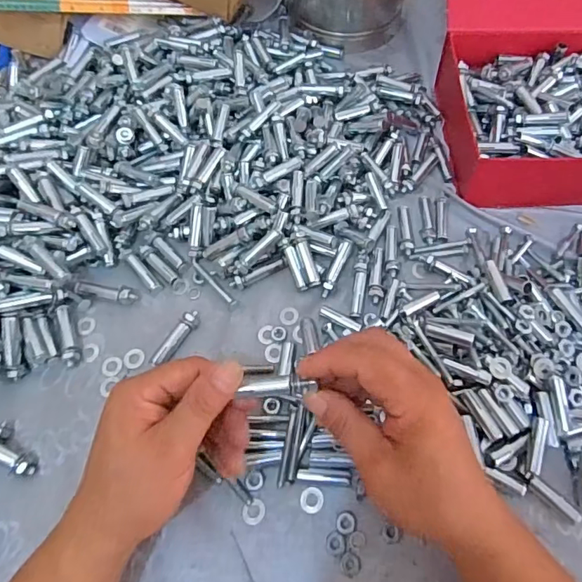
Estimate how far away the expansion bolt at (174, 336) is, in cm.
41.6
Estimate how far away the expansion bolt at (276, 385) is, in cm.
31.6
